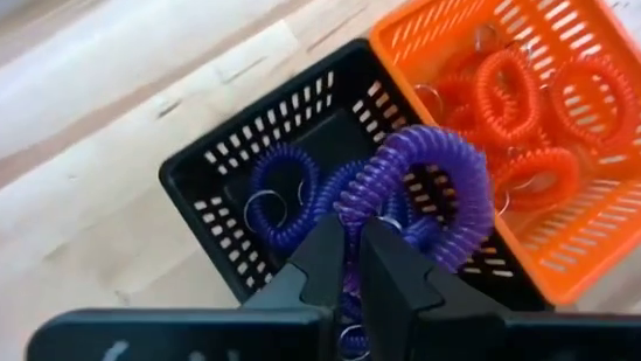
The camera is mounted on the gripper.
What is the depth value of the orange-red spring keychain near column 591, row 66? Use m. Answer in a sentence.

It's about 0.198 meters away.

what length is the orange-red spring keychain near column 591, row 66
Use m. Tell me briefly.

Roughly 0.054 meters at its longest.

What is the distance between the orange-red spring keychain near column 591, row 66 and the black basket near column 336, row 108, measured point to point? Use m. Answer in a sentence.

My estimate is 0.137 meters.

